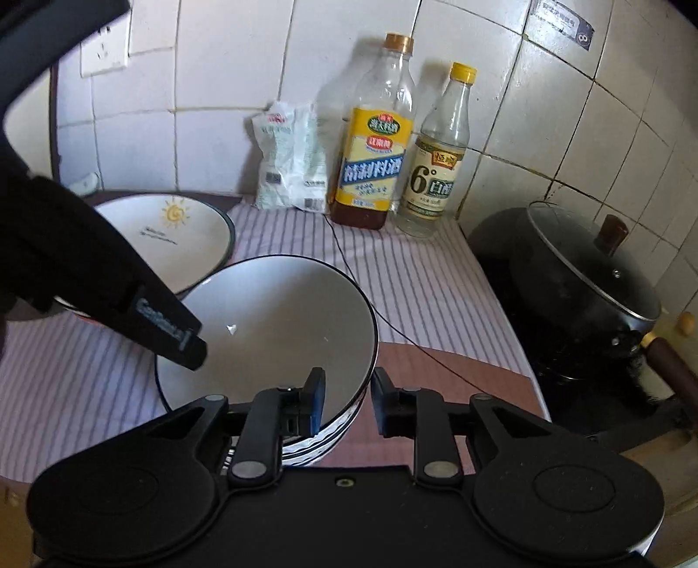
So how far away from us is point (x=289, y=96) in this picture (cm)? Format: JSON
=> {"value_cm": 35.7}
Calculate the distance from point (x=425, y=33) to point (x=490, y=303). Give it in cm. Format: JSON
=> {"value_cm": 35.9}
What distance separates point (x=270, y=547) from point (x=265, y=116) (cm)? Format: JSON
=> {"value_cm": 43.2}
Between point (x=410, y=249) and point (x=430, y=199), how far is it (cm)? Format: JSON
=> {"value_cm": 7.2}
